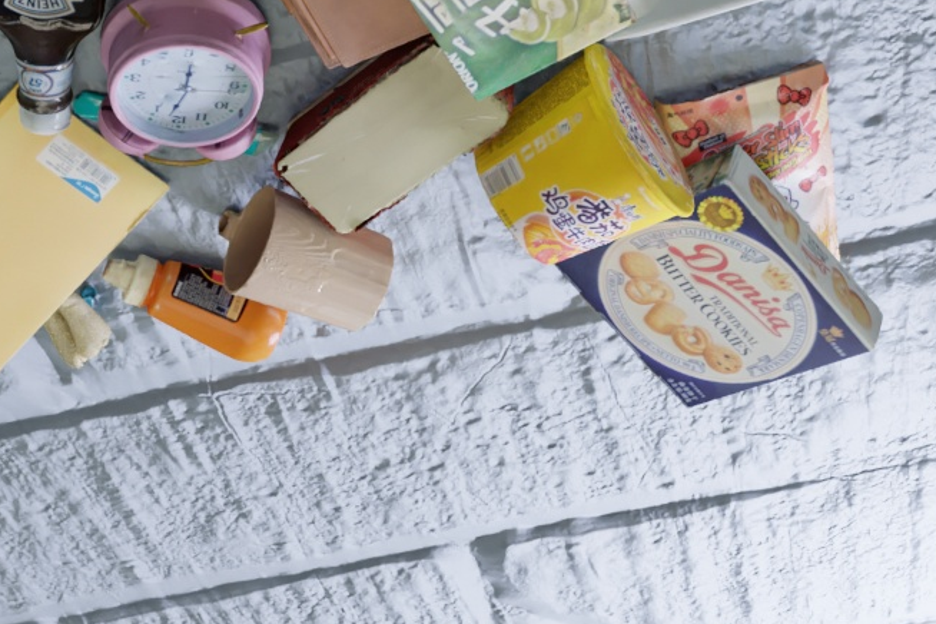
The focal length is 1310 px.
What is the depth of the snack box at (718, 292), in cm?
101.1
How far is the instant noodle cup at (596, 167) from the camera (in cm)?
92.8
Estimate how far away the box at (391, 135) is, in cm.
92.5
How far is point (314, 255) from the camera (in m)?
0.958
